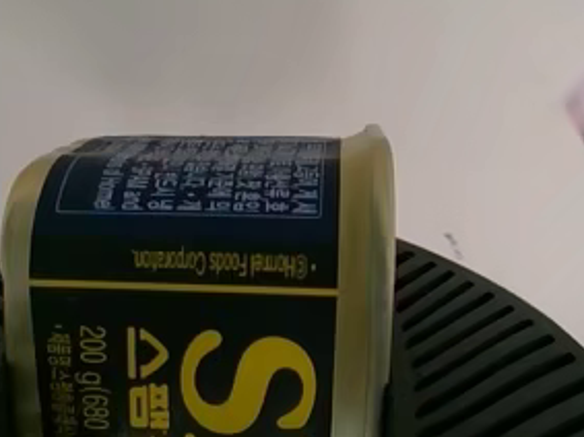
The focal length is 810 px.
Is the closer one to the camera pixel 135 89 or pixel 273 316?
pixel 273 316

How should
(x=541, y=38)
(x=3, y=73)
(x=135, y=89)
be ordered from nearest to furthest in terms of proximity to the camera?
(x=3, y=73), (x=135, y=89), (x=541, y=38)

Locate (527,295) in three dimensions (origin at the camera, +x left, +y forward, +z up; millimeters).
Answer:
(-117, 403, -39)

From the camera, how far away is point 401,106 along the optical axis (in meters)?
0.270

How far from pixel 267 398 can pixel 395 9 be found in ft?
0.558

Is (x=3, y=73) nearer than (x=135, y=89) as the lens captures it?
Yes

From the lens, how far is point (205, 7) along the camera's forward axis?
0.206 metres

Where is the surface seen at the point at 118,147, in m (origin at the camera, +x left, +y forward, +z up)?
(0.025, 0.114, 0.010)

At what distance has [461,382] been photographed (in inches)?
3.84

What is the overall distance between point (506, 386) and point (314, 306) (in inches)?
0.98

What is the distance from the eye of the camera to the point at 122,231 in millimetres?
100

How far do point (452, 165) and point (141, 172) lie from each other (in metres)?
0.216

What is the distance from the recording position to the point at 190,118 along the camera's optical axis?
0.223 meters

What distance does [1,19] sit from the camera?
0.178 metres

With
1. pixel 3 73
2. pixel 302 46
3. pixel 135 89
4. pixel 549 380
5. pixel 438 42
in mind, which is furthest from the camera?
pixel 438 42

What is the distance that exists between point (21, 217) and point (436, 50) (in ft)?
0.621

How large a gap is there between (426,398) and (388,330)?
1.1 cm

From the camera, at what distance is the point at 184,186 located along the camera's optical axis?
104mm

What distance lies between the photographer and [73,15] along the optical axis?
18.7cm

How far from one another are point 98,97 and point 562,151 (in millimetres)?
215

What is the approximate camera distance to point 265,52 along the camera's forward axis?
22.5 centimetres

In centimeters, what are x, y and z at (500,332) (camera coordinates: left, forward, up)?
(-2.7, 10.5, -1.5)

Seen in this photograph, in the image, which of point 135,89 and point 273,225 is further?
point 135,89
